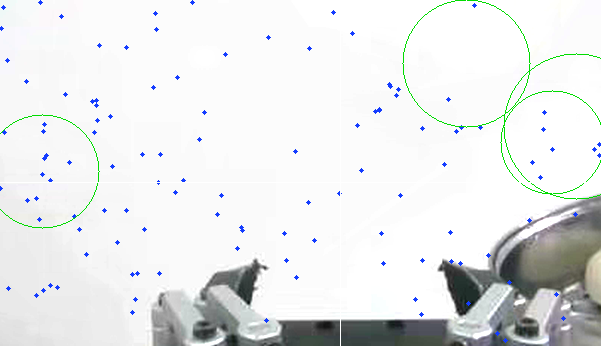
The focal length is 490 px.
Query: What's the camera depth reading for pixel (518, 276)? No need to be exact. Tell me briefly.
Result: I'd estimate 40 centimeters.
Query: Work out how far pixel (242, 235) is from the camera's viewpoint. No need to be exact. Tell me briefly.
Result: Roughly 65 centimeters.
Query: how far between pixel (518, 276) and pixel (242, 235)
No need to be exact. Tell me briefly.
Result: They're about 36 centimeters apart.
